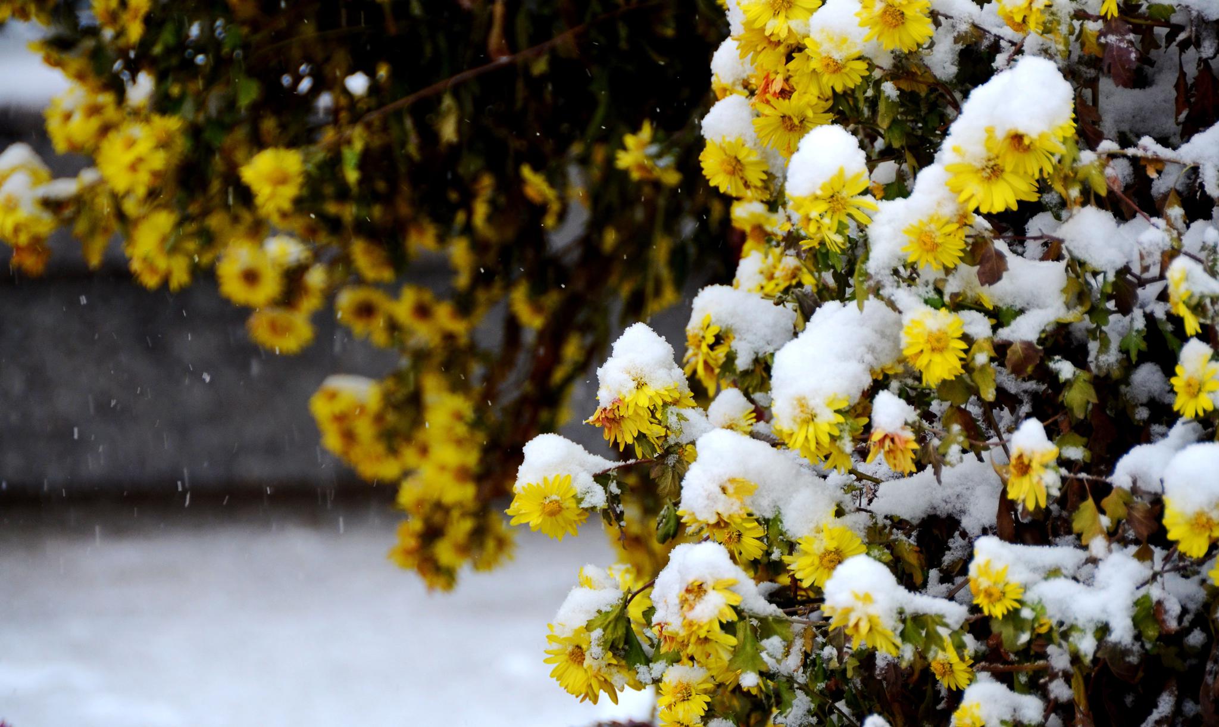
The length of the yellow daisy-like bloom @ (988, 183) is about 5 cm.
From where the picture was taken, the yellow daisy-like bloom @ (988, 183) is about 80 cm away.
